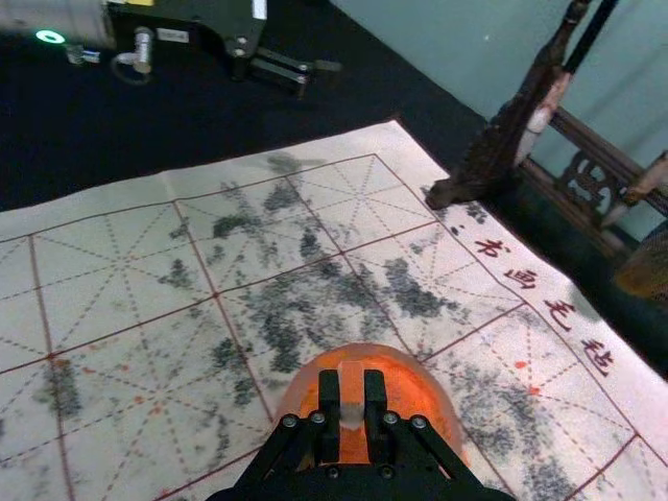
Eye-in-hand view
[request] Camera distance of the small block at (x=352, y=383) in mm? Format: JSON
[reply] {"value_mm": 151}
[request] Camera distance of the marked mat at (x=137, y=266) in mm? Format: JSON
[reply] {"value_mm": 284}
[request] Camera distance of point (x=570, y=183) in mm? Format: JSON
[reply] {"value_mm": 302}
